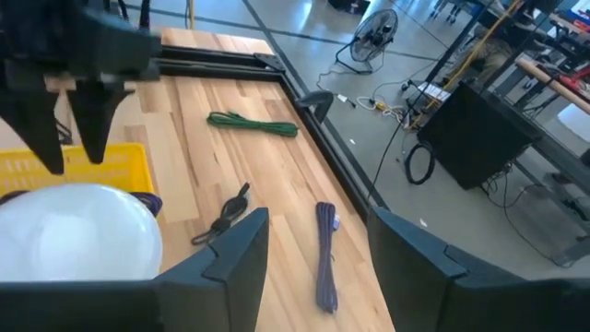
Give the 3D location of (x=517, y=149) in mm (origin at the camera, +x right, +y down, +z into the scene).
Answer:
(1566, -123, 2072)

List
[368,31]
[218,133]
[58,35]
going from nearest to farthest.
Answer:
1. [58,35]
2. [218,133]
3. [368,31]

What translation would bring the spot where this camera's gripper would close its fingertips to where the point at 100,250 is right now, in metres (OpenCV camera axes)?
(-0.119, 0.028, 0.057)

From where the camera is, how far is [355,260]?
0.438 m

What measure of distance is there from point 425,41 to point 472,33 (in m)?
1.608

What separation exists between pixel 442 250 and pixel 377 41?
3363mm

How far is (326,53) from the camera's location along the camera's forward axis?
10.328 ft

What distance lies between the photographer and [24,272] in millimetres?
147

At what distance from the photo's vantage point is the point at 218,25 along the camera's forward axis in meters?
2.687

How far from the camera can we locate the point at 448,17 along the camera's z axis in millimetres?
5412

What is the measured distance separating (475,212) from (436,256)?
2.518m

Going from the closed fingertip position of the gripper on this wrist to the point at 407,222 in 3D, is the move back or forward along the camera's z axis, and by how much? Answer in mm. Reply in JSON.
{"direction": "back", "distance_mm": 19}

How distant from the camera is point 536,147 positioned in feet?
7.223

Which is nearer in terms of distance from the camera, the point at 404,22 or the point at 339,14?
the point at 339,14

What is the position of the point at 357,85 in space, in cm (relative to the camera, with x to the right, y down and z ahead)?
(61.7, -79.5, 289.9)

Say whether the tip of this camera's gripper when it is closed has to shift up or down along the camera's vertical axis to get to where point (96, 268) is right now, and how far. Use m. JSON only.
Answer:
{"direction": "down", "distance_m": 0.036}

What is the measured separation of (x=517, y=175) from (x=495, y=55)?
3.768 feet

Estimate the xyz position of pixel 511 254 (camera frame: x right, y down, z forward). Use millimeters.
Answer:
(1484, 591, 2021)

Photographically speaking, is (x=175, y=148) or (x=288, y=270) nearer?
(x=288, y=270)

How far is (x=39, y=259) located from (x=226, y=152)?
13.38 inches

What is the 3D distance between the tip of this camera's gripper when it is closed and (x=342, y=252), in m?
0.352

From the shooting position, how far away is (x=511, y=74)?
2.333m

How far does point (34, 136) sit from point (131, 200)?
10.9cm

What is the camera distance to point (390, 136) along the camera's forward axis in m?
2.483

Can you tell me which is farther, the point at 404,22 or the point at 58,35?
the point at 404,22

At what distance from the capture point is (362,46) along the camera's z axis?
307.1 cm

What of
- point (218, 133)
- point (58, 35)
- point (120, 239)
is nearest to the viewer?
point (120, 239)
